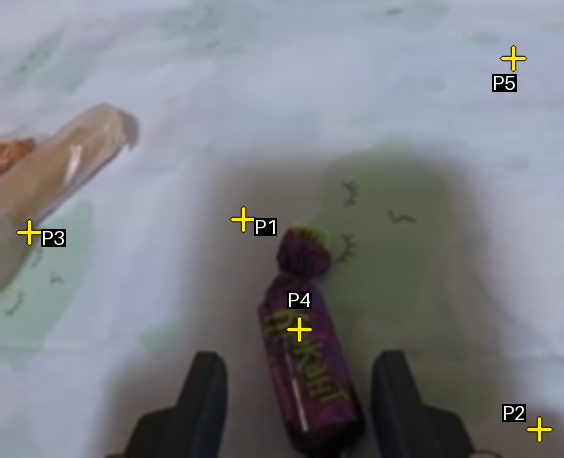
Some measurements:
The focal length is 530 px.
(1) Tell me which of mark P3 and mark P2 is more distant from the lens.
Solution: Mark P3 is further.
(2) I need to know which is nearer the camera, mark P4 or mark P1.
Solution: Closer: mark P4
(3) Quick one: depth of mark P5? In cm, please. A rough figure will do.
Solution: Looks like 20 cm.
